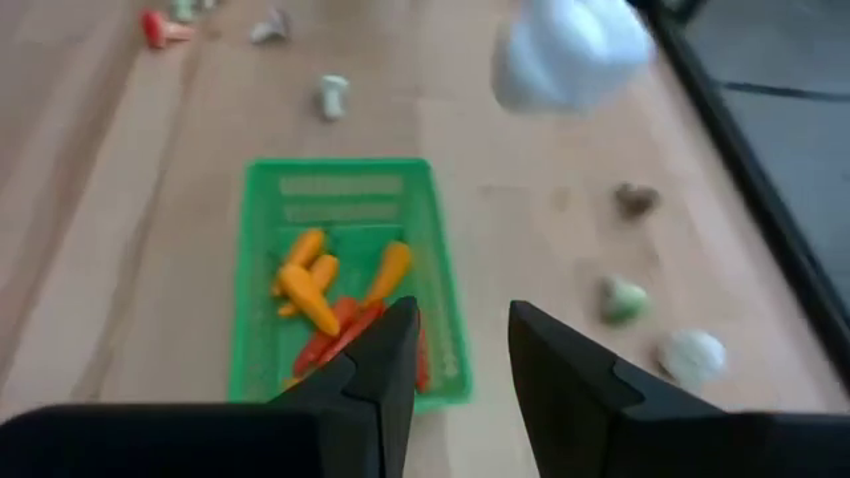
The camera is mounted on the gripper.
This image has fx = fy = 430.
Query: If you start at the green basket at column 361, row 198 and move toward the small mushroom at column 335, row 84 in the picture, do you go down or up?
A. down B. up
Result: B
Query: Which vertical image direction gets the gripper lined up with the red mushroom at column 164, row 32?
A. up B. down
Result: A
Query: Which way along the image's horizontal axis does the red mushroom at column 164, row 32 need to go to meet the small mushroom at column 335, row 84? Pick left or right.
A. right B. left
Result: A
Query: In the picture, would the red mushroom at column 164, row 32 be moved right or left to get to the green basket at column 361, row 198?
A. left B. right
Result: B
